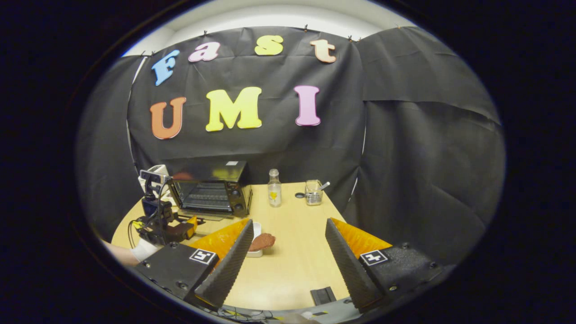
Let me know the depth of the oven at (212, 187). [m]
Around 0.608 m
what is distance of point (169, 197) to the camera
[m]
Around 0.575 m
Pick the nearer of the food at (262, 242) and point (302, 87).
The food at (262, 242)
How far is point (253, 69) from where the picture was taken? [m]
Around 0.716 m
What depth does the camera see point (192, 127) at? [m]
Around 0.738 m
